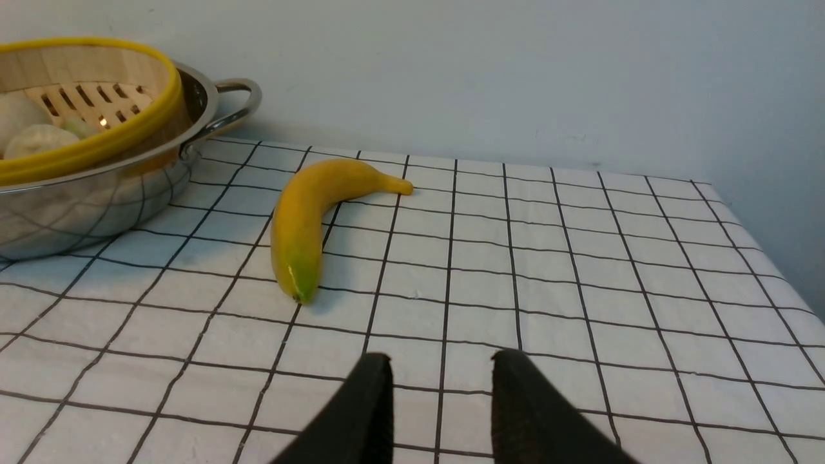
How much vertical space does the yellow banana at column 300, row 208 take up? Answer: Its top is 3.3 cm up.
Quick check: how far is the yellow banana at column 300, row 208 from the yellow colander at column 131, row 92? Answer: Best guess: 22.1 cm.
